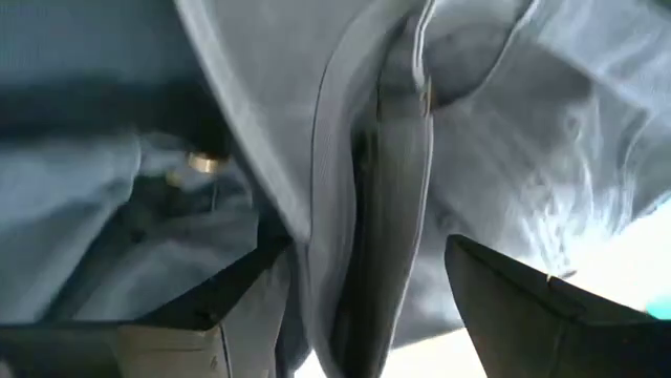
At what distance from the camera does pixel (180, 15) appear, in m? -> I'd say 0.100 m.
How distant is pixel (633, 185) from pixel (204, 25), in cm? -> About 18.6 cm apart.
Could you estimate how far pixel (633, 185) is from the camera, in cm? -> Roughly 15.2 cm from the viewpoint.
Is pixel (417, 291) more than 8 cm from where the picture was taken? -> Yes.
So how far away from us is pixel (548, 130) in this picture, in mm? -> I'd say 134 mm.
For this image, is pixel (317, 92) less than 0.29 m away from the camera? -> Yes.
